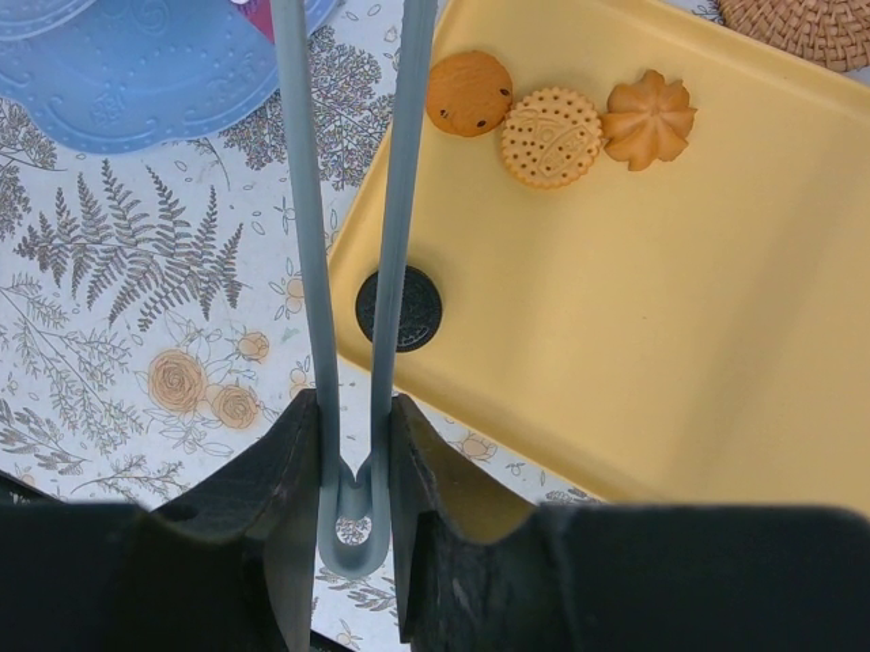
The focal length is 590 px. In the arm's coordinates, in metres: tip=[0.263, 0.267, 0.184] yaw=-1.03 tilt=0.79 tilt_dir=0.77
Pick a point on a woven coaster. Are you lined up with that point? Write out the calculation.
Woven coaster: at (843, 34)
Going straight down, the gripper lands at: (432, 333)
Offset right in the image: about 0.182 m
Offset up in the image: about 0.136 m
Image right, in the arm's axes = (cos(yaw), sin(yaw)) = (cos(-1.03), sin(-1.03)) = (0.515, -0.857)
Image up, in the arm's axes = (-sin(yaw), cos(yaw)) = (0.857, 0.515)
Move = offset right * image right + offset up * image up = 0.182 * (0.515, -0.857) + 0.136 * (0.857, 0.515) = (0.210, -0.086) m
New position = tip + move = (0.263, 0.267) + (0.210, -0.086) = (0.473, 0.181) m
Length of the move = sqrt(0.210^2 + (-0.086)^2) = 0.227 m
Lined up (within 0.02 m)? 0.227 >= 0.02, so no
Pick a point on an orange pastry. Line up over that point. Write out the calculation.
Orange pastry: at (647, 122)
Going straight down, the gripper lands at: (432, 333)
Offset right in the image: about 0.100 m
Offset up in the image: about 0.101 m
Image right, in the arm's axes = (cos(yaw), sin(yaw)) = (cos(-1.03), sin(-1.03)) = (0.515, -0.857)
Image up, in the arm's axes = (-sin(yaw), cos(yaw)) = (0.857, 0.515)
Move = offset right * image right + offset up * image up = 0.100 * (0.515, -0.857) + 0.101 * (0.857, 0.515) = (0.138, -0.034) m
New position = tip + move = (0.263, 0.267) + (0.138, -0.034) = (0.401, 0.233) m
Length of the move = sqrt(0.138^2 + (-0.034)^2) = 0.142 m
Lined up before moving (within 0.02 m)? 0.142 >= 0.02, so no
